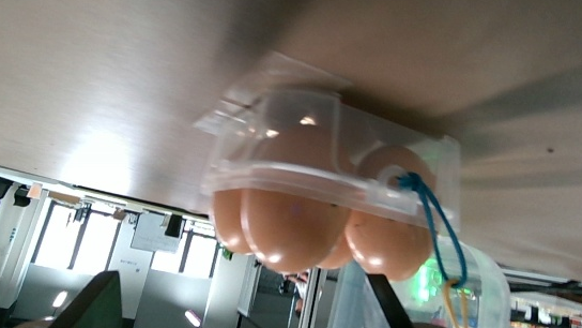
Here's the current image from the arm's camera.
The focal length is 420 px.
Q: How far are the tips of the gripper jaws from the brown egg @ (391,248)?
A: about 0.060 m
